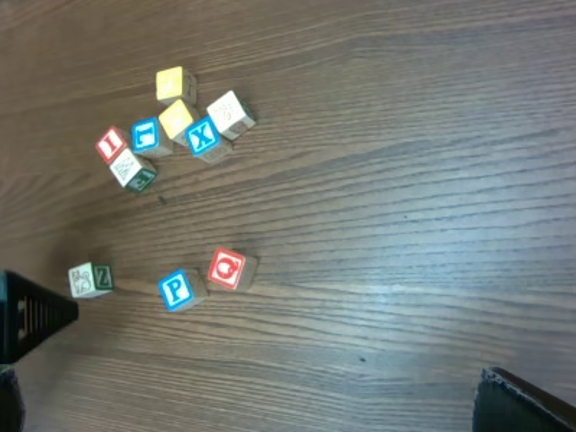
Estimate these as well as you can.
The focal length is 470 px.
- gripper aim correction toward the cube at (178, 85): left: 2.7 in / up: 0.0 in
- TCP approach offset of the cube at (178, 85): 15.6 in
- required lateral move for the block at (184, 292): left
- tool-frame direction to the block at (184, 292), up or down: down
